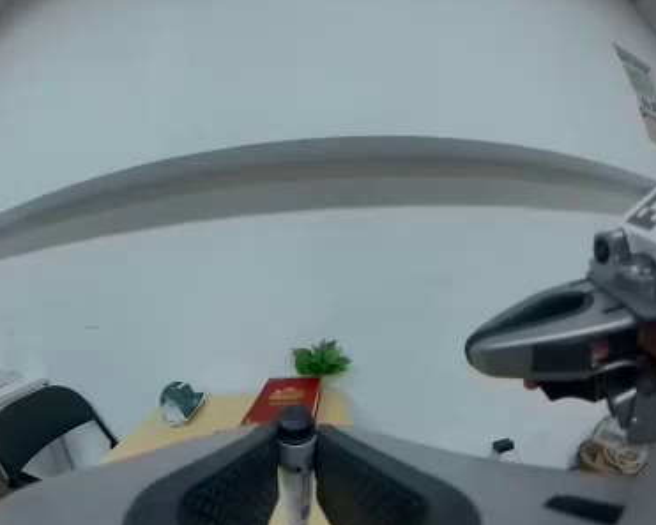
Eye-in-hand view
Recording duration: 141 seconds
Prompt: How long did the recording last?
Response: 141 seconds

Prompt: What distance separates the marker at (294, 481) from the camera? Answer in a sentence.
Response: As far as I can tell, the marker at (294, 481) is 99 mm from the camera.

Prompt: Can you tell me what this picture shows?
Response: A gripper holds a slim object in front of a light wooden table with a red book and a green plant, with a black chair to the left and another gripper-like device to the right.

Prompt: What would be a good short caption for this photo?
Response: Robot gripper facing a small table

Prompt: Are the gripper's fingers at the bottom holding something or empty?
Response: They are closed around a pale, dark-topped cylindrical object.

